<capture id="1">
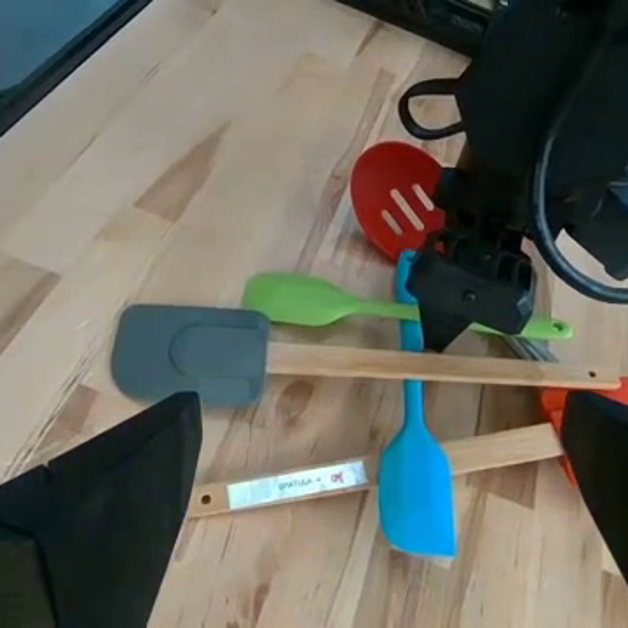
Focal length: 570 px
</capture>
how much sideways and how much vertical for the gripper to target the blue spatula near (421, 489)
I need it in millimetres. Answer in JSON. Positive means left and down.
{"left_mm": -31, "down_mm": 130}

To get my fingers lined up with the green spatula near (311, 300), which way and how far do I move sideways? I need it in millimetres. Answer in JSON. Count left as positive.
{"left_mm": 28}

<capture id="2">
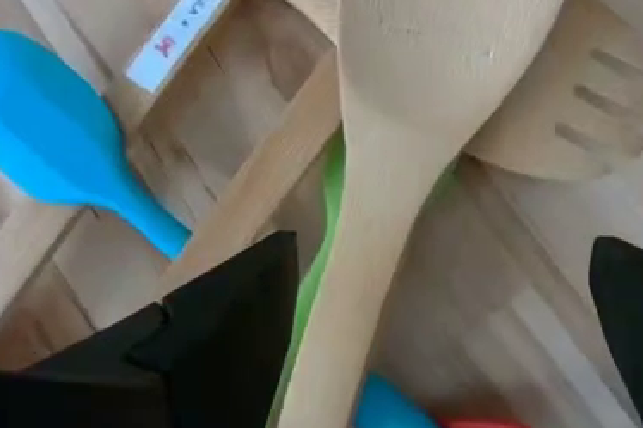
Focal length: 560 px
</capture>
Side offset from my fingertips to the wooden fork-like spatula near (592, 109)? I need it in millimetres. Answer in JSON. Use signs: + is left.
{"left_mm": -44}

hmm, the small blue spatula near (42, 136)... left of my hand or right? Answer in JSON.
{"value": "left"}

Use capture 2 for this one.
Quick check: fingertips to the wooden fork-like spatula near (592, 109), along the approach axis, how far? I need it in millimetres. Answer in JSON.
{"value_mm": 56}

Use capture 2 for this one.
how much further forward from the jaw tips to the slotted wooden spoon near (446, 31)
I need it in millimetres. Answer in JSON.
{"value_mm": 55}

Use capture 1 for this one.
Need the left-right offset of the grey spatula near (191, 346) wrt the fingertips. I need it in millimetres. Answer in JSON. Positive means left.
{"left_mm": 95}

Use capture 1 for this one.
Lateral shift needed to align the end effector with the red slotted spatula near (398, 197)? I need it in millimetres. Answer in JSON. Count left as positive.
{"left_mm": -32}

